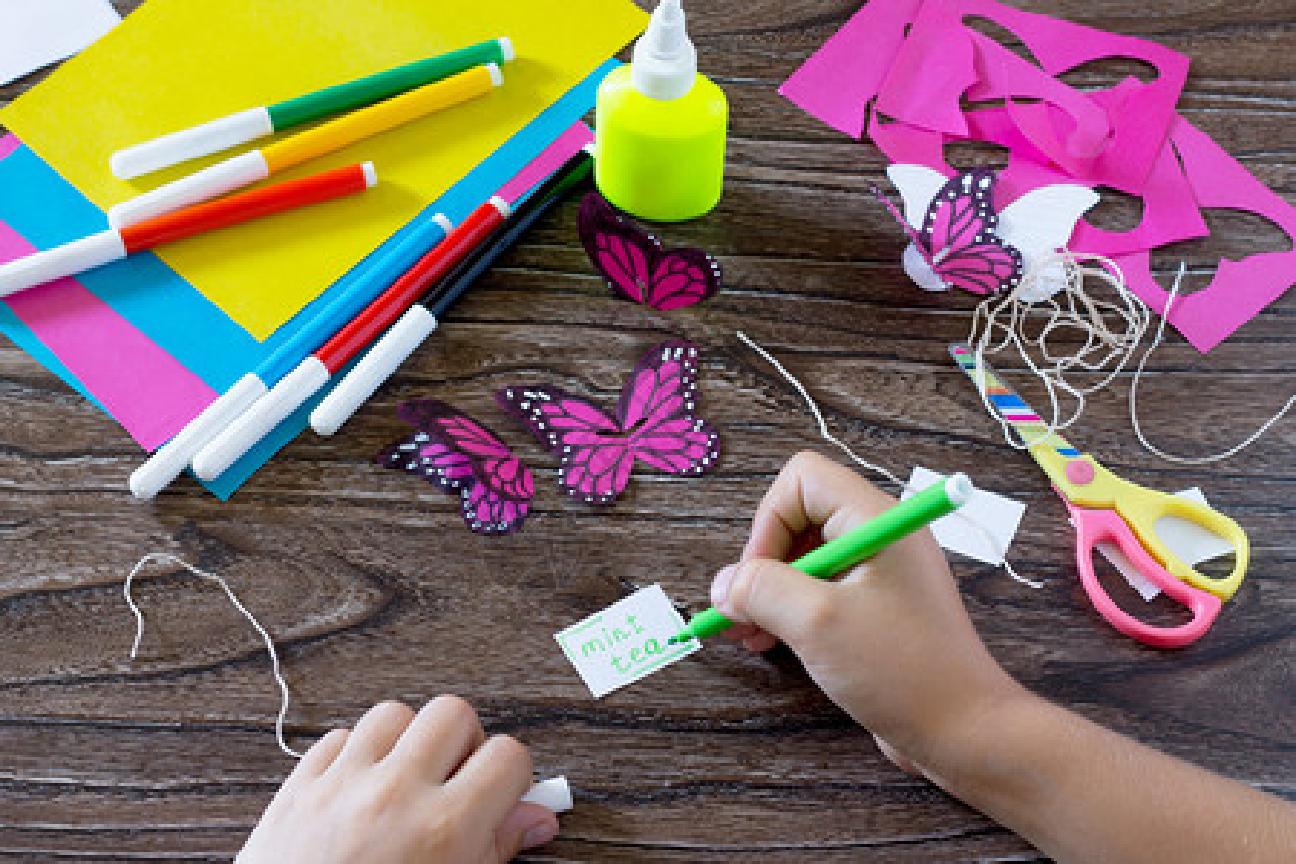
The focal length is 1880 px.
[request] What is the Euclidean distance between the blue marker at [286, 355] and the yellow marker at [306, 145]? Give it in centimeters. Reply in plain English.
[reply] In the real scene, the blue marker at [286, 355] and the yellow marker at [306, 145] are separated by 8.6 centimeters, point to point.
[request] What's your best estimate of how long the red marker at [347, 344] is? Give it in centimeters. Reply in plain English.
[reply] At full length, the red marker at [347, 344] measures close to 13.5 centimeters.
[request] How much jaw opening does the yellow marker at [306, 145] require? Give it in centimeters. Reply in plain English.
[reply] To fit around the yellow marker at [306, 145], the fingers should spread 0.9 centimeters.
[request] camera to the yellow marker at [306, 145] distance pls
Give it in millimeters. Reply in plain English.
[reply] Measured from the camera, the yellow marker at [306, 145] is 660 millimeters away.
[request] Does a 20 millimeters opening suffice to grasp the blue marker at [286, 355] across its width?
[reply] Yes.
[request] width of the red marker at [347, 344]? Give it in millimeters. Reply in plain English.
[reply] For the red marker at [347, 344], the width is 9 millimeters.
